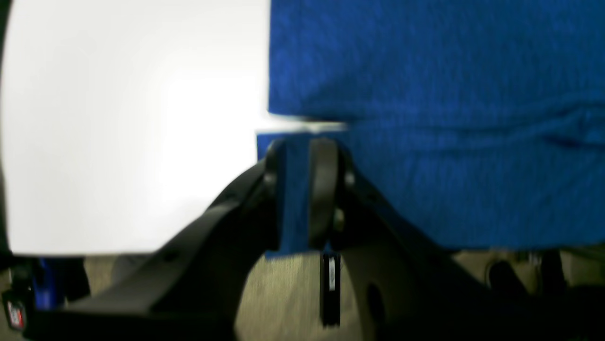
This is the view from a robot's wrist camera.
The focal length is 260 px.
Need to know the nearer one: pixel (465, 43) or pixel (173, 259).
Between pixel (465, 43) and pixel (173, 259), the lens is nearest to pixel (173, 259).
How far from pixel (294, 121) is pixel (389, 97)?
Going straight from pixel (389, 97) to pixel (294, 121) covers 6.1 cm.
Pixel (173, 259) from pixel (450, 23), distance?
Between pixel (173, 259) and pixel (450, 23), the distance is 20.6 cm.
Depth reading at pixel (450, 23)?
The range from the camera to pixel (450, 23) is 17.0 cm.
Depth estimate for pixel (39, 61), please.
The camera depth at pixel (39, 61) is 15.1 cm.
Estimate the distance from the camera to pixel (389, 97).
From the viewpoint of this photo, pixel (389, 97) is 15.9 cm away.
